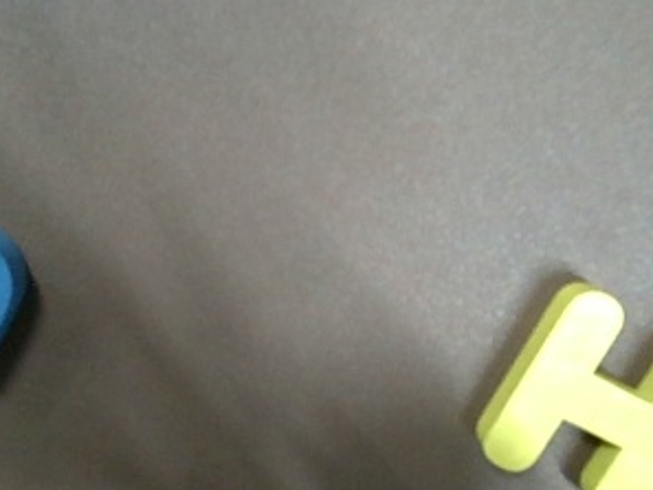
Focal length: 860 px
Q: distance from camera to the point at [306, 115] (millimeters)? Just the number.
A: 132
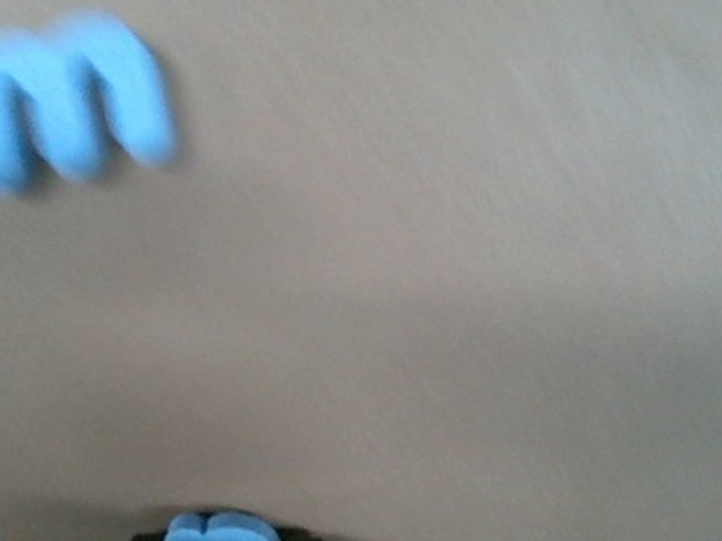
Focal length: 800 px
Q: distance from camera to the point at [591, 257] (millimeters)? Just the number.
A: 153
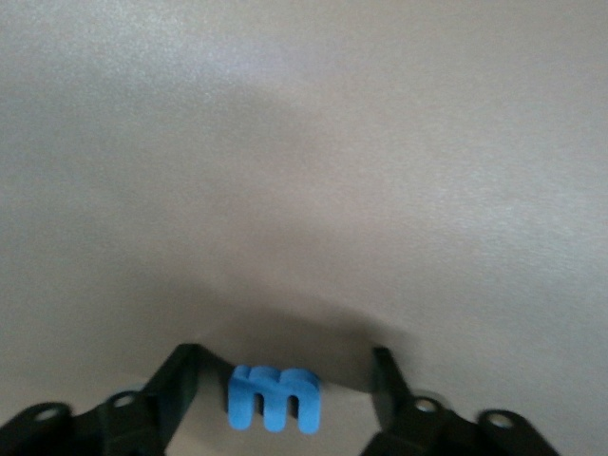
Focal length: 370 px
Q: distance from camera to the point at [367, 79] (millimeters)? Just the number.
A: 129
